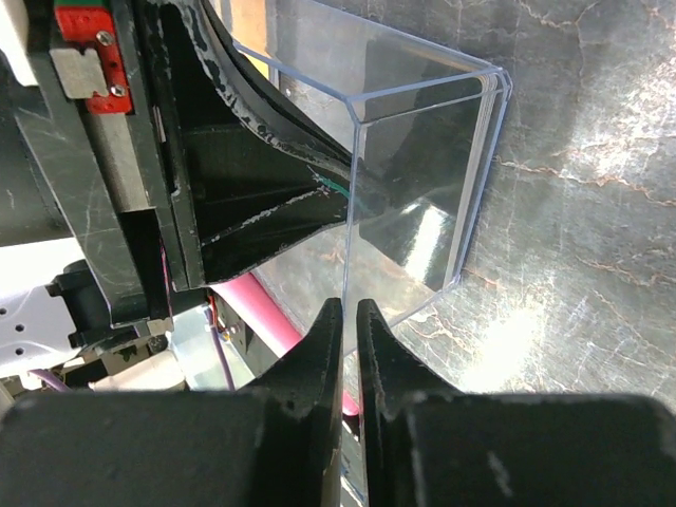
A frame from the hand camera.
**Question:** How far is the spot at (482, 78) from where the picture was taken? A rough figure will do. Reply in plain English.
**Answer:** It's roughly 14 cm from the lens.

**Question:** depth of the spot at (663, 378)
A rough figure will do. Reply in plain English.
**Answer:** I'd estimate 13 cm.

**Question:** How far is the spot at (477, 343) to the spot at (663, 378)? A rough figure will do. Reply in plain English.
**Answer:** That's roughly 7 cm.

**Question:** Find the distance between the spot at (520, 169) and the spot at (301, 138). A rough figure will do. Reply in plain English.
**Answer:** Roughly 7 cm.

